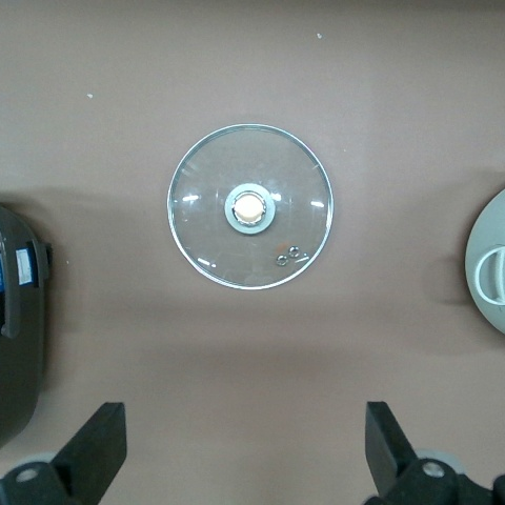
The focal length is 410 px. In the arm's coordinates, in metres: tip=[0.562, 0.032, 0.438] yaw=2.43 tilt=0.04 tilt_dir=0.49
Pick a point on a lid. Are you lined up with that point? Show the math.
Lid: at (249, 205)
Going straight down, the gripper lands at: (270, 261)
Offset right in the image ≈ -0.025 m
Offset up in the image ≈ 0.083 m
Image right, in the arm's axes = (cos(yaw), sin(yaw)) = (cos(2.43), sin(2.43)) = (-0.757, 0.653)
Image up, in the arm's axes = (-sin(yaw), cos(yaw)) = (-0.653, -0.757)
Move = offset right * image right + offset up * image up = -0.025 * (-0.757, 0.653) + 0.083 * (-0.653, -0.757) = (-0.035, -0.079) m
New position = tip + move = (0.562, 0.032) + (-0.035, -0.079) = (0.527, -0.047) m
Distance to move = sqrt((-0.035)^2 + (-0.079)^2) = 0.086 m
Lined up (within 0.02 m)? 0.086 >= 0.02, so no
